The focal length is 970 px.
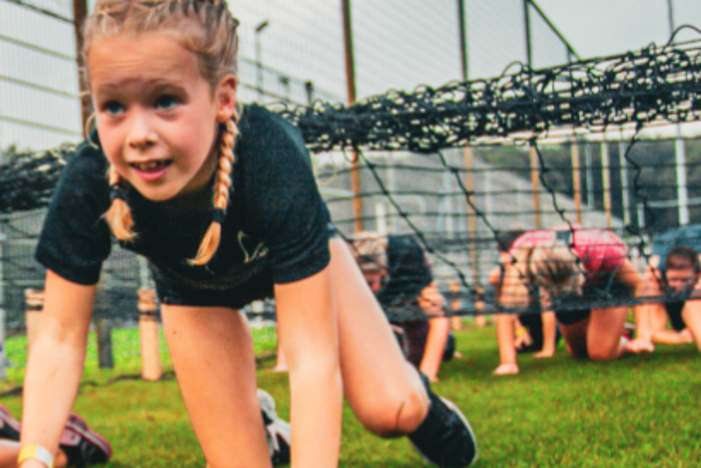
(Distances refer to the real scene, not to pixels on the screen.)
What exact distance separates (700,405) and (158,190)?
2.54 metres

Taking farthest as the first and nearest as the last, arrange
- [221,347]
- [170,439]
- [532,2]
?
[532,2], [170,439], [221,347]

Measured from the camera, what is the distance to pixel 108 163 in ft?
7.38

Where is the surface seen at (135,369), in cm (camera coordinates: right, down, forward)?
(-171, 108, 766)

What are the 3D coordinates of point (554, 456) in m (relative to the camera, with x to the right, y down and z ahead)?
(0.58, 0.64, 3.01)

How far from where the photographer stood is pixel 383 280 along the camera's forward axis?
224 inches

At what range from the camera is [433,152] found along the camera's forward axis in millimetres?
4131

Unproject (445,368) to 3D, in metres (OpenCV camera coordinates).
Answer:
(0.58, 0.84, 6.44)

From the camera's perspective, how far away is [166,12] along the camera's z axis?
1.97 metres

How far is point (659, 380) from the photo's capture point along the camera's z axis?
4.65m

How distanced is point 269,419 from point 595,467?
1.03 m

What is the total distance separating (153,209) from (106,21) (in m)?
0.51

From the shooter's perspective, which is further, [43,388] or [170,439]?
[170,439]

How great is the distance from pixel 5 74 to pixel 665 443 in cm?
508

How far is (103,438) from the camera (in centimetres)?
380

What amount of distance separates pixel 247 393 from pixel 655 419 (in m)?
1.59

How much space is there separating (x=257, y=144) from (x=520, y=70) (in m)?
1.72

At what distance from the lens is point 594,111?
3745mm

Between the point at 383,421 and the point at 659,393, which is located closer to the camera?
the point at 383,421

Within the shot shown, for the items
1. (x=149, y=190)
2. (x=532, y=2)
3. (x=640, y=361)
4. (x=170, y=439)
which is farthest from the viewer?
(x=532, y=2)

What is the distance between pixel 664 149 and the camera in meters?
21.1

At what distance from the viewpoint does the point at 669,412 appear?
3.72 metres
